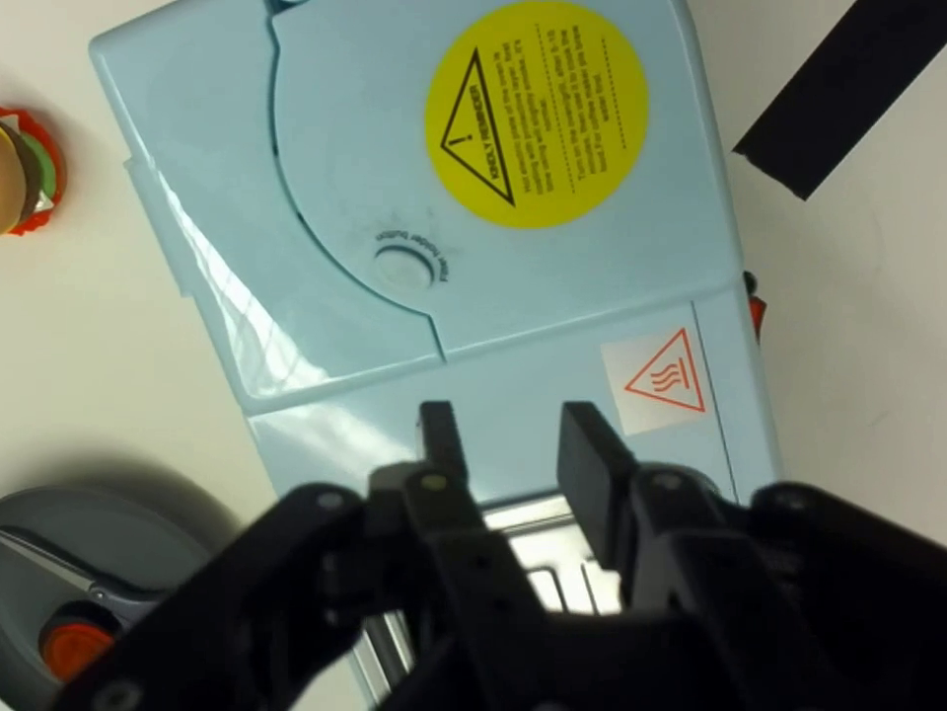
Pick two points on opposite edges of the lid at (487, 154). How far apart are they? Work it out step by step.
True size ~ 12.8 cm
Endpoints: (292, 200), (708, 102)
Apparent size = sqrt((708 - 292)**2 + (200 - 102)**2) = 427 px
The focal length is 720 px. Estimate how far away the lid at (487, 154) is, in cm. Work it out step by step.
Distance from the camera = focal length * true size / apparent size = 720 * 12.8 / 427 = 21.6 cm
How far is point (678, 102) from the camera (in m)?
0.213
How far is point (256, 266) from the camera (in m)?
0.244
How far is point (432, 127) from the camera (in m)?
0.222
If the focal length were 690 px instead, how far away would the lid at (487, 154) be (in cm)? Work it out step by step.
Distance from the camera = focal length * true size / apparent size = 690 * 12.8 / 427 = 20.7 cm
